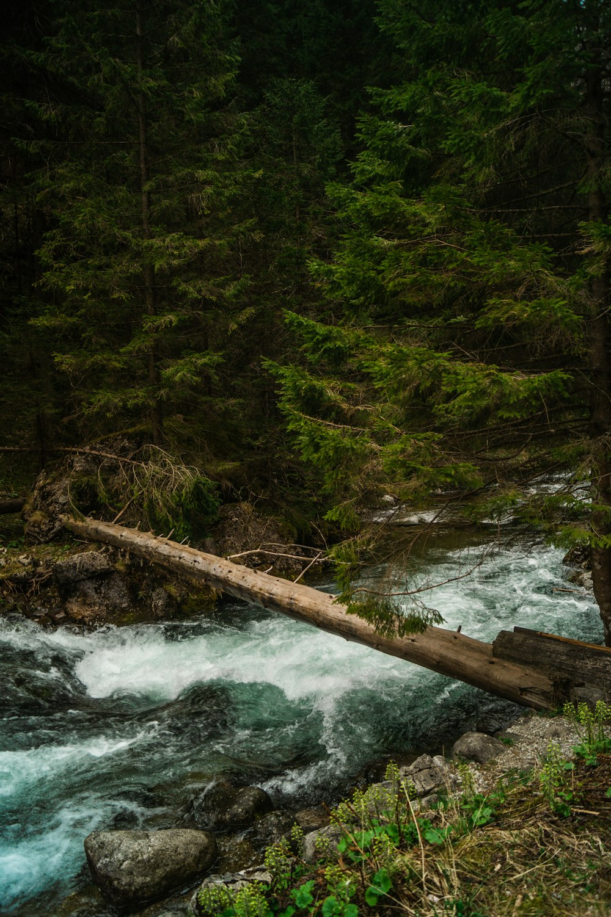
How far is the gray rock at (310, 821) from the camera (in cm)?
494.1
